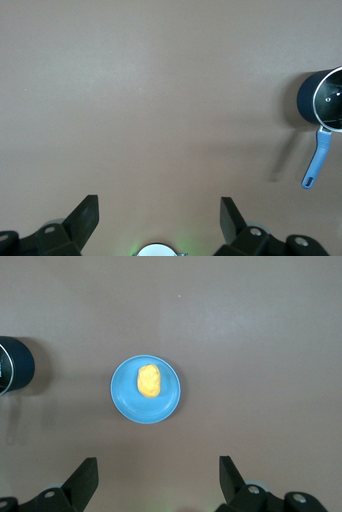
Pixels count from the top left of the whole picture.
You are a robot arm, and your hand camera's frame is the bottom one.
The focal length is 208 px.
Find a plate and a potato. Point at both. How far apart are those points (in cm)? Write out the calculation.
Plate: pixel (166, 403), depth ≈ 59.8 cm
Potato: pixel (149, 382), depth ≈ 54.3 cm
Difference in the image plane ≈ 7.3 cm
Depth difference = 59.8 - 54.3 = 5.5 cm
Distance = √(difference in the image plane² + depth difference²) = √(7.3² + 5.5²) = 9.1 cm
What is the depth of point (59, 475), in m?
0.679
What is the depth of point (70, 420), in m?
0.640
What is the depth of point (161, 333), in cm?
57.3
